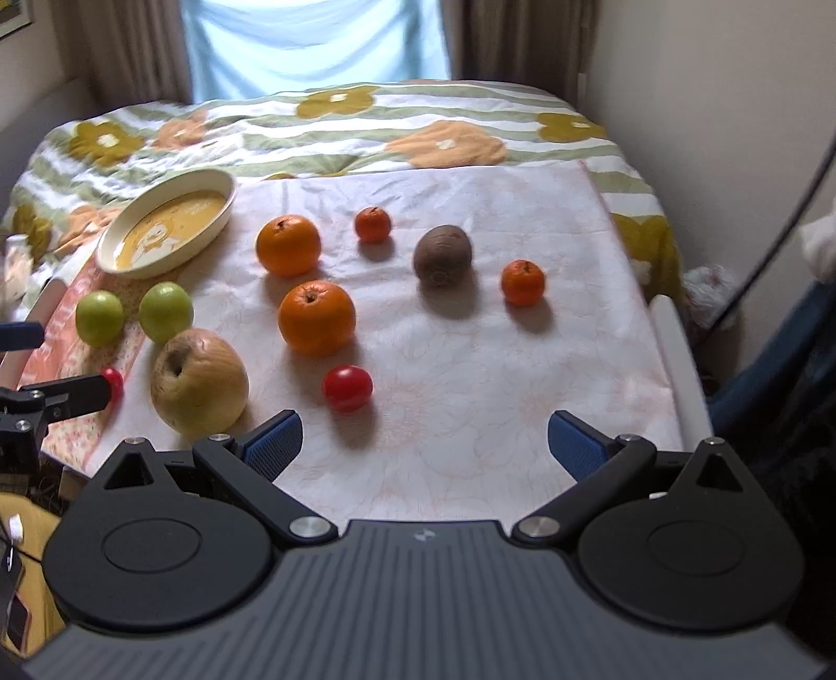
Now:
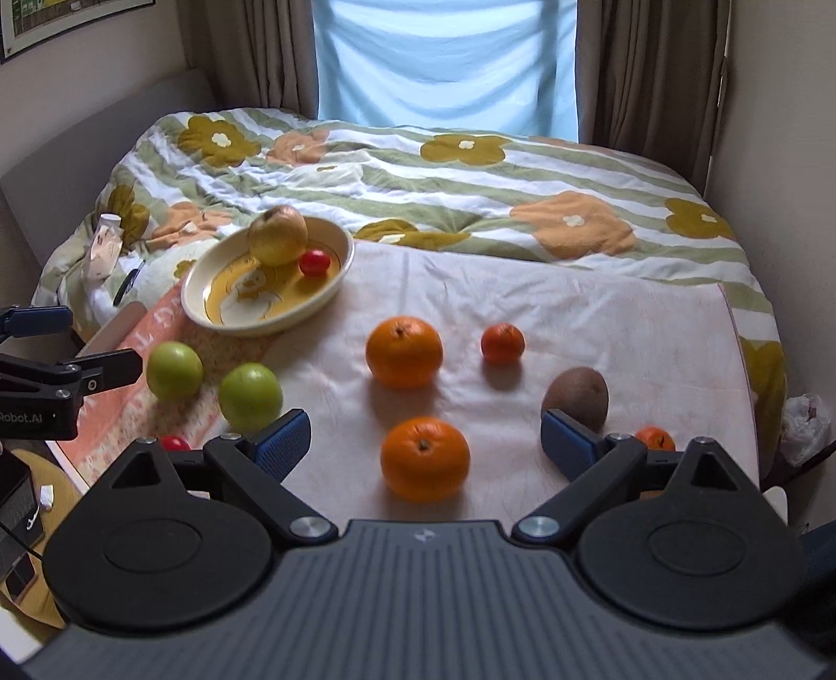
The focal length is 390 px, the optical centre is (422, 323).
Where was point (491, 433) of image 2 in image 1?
[374, 294]
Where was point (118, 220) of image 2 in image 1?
[25, 238]
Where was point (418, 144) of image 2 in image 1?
[293, 106]
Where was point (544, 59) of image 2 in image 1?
[409, 9]
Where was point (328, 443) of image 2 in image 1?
[235, 334]
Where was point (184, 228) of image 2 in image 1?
[86, 229]
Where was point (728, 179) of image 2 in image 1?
[600, 90]
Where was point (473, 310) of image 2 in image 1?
[346, 209]
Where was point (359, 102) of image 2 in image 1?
[233, 80]
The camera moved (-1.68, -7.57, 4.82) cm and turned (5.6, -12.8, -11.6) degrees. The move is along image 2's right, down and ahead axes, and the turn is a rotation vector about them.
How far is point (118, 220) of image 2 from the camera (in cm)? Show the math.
Match in image 1: (25, 238)
Lens distortion: too large to triangulate
Estimated depth ~ 87.2 cm
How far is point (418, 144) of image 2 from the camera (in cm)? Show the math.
Match in image 1: (293, 106)
Lens distortion: too large to triangulate
Estimated depth ~ 113.2 cm
